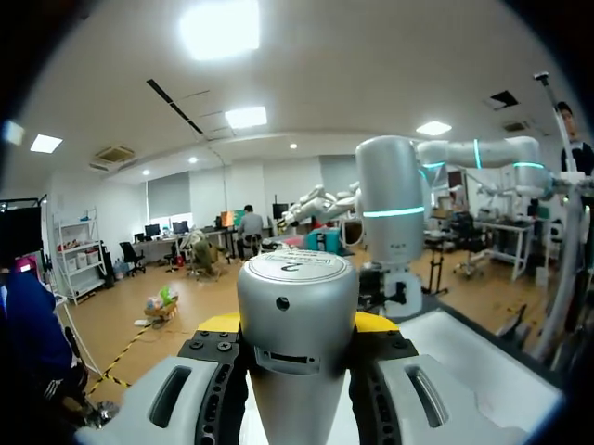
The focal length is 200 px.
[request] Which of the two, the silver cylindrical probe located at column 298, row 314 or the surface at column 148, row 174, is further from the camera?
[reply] surface at column 148, row 174
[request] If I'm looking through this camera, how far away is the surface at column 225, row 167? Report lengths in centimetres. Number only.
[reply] 454.2
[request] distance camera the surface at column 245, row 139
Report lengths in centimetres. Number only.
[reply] 335.7
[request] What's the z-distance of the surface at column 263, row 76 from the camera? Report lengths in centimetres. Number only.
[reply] 167.7
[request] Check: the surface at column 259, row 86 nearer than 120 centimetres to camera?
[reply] No.
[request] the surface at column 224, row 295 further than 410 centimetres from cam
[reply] No.
